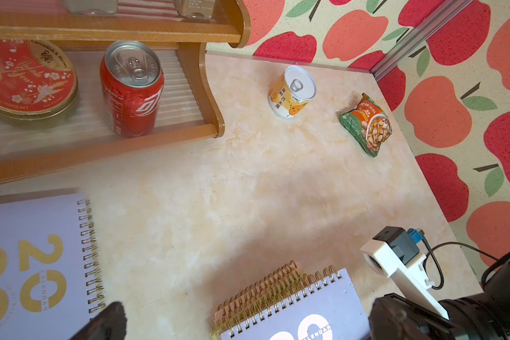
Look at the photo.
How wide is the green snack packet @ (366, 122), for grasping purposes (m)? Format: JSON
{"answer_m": 0.106}

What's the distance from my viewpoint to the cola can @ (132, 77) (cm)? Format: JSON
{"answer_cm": 24.6}

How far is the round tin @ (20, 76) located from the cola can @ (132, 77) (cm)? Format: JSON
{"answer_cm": 13.7}

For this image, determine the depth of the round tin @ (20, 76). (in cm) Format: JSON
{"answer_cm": 26.8}

